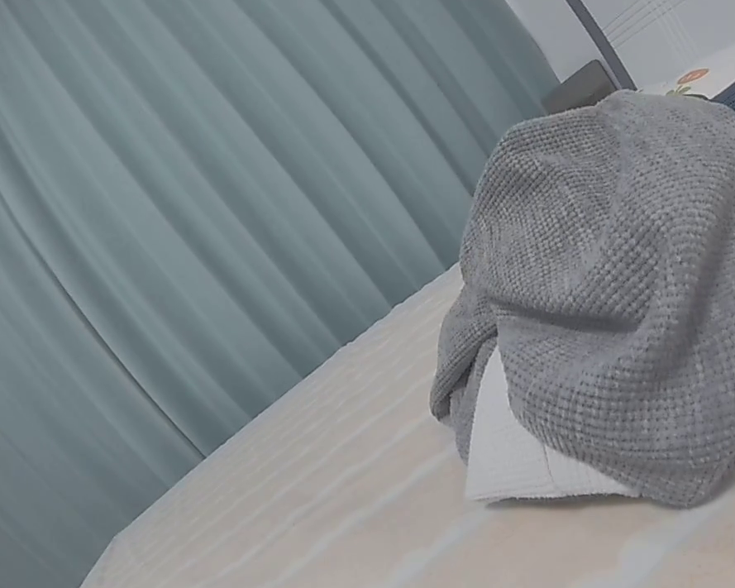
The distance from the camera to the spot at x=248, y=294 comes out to 135 centimeters.
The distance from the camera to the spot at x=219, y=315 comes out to 135 centimeters.
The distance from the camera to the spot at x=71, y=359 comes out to 134 centimeters.
